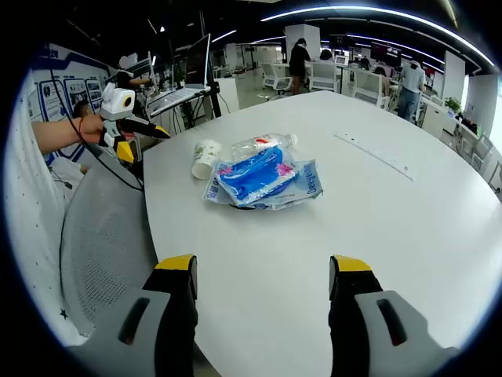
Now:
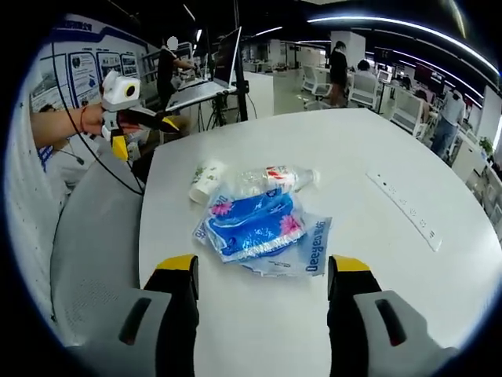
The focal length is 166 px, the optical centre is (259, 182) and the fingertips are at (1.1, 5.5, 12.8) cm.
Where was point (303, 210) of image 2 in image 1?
[292, 157]
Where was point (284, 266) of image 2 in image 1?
[290, 196]
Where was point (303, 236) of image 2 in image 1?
[296, 175]
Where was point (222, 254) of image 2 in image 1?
[236, 198]
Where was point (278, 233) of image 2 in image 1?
[277, 176]
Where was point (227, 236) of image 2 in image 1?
[237, 185]
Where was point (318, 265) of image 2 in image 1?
[315, 187]
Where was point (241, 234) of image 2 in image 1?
[248, 182]
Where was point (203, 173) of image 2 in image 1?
[204, 151]
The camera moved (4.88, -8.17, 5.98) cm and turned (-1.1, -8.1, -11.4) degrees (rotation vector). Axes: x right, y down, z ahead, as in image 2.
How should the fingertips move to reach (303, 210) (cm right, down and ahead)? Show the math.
In image 1: (292, 157)
Lens distortion: small
Without the rotation = (292, 157) rotated by (1.1, 8.1, 11.4) degrees = (322, 162)
Shift in y = 162 - 210 = -48 px
Pixels from centre = 162 - 182 = -20 px
Depth = (focal length * move down - pixels from centre * move ahead) / shift = (166 * (-8.17) - (-20) * 5.98) / (-48) = (-1356.22 - (-119.6)) / (-48) = -1236.62 / (-48) = 25.8 cm
Right of the camera ≈ 7.1 cm
Down from the camera ≈ 4.5 cm
Offset = (right, down, depth) - fingertips = (7.1, 4.5, 25.8) - (1.1, 5.5, 12.8) = (6.0, -1.0, 13.0) cm
Would closing now pinch that exact spot? no
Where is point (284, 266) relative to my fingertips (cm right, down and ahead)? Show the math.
In image 1: (290, 196)
Lens distortion: too large to triangulate
Estimated depth ≈ 20.1 cm
Right of the camera ≈ 3.3 cm
Down from the camera ≈ 11.3 cm
Offset = (right, down, depth) - fingertips = (3.3, 11.3, 20.1) - (1.1, 5.5, 12.8) = (2.2, 5.8, 7.3) cm
Would closing now pinch that exact spot? no
